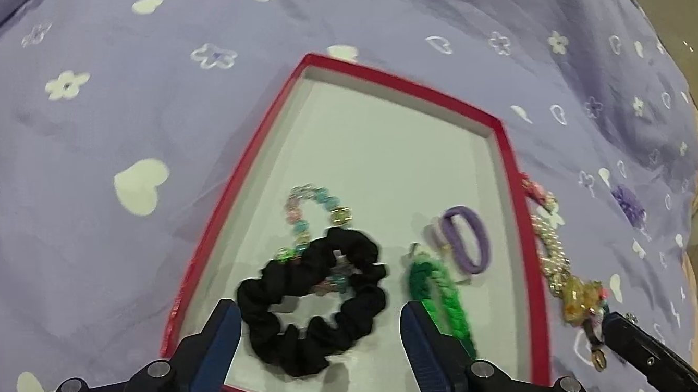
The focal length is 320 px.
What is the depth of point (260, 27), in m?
0.298
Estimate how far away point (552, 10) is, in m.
0.355
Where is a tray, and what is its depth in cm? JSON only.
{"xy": [403, 151], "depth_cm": 26.4}
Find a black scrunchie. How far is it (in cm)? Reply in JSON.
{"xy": [296, 355], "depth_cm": 14.3}
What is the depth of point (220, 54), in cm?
26.2
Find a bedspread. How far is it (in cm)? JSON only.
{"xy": [96, 102], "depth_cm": 19.9}
